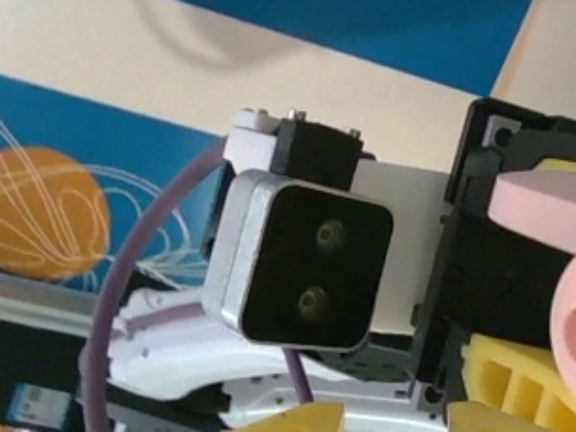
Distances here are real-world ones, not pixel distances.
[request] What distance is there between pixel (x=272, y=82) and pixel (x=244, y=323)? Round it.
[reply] 58 centimeters
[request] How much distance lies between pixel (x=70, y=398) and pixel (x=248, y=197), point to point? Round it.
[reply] 87 centimeters
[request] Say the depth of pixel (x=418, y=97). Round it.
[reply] 74 centimeters
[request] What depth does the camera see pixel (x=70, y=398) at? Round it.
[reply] 99 centimeters
